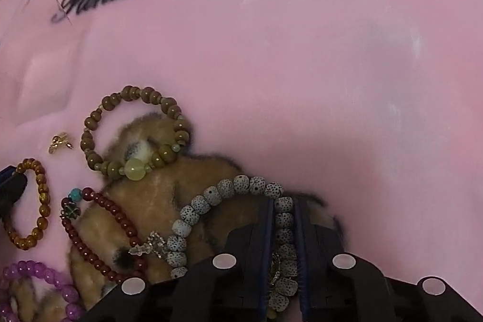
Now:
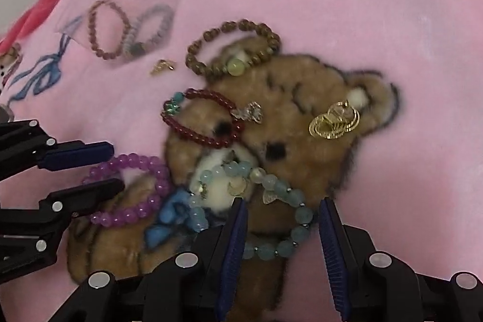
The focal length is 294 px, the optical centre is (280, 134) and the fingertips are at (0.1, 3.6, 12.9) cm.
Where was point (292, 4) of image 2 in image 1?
[211, 62]
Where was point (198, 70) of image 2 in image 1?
[92, 166]
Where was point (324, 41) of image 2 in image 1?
[249, 133]
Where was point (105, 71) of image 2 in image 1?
[10, 126]
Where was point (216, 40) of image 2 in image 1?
[116, 113]
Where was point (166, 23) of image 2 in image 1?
[69, 70]
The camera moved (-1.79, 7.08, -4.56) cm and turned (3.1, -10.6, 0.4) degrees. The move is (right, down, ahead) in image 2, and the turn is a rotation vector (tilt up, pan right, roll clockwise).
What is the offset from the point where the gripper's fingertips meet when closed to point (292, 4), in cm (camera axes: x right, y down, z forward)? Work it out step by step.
Match in image 1: (211, 62)
Lens distortion: too large to triangulate
Depth ≈ 21.2 cm
Right of the camera ≈ 0.9 cm
Down from the camera ≈ -10.1 cm
Offset = (right, down, depth) - fingertips = (0.9, -10.1, 21.2) - (0.1, 3.6, 12.9) = (0.8, -13.7, 8.3) cm
Between the fingers? no
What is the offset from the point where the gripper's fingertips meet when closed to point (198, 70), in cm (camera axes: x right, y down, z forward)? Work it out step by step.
Match in image 1: (92, 166)
Lens distortion: noticeable, but triangulation still works here
Without the rotation = (92, 166) rotated by (-3.1, 10.6, -0.4) degrees = (160, 180)
Shift in y = 180 - 70 = 110 px
Pixels from centre = 180 - 134 = 46 px
Depth = (focal length · move down - pixels from centre · move ahead) / shift = (294 · 7.08 - 46 · (-4.56)) / 110 = (2081.52 - (-209.76)) / 110 = 2291.28 / 110 = 20.8 cm
Right of the camera ≈ -6.1 cm
Down from the camera ≈ -4.7 cm
Offset = (right, down, depth) - fingertips = (-6.1, -4.7, 20.8) - (0.1, 3.6, 12.9) = (-6.2, -8.3, 7.9) cm
Between the fingers? no
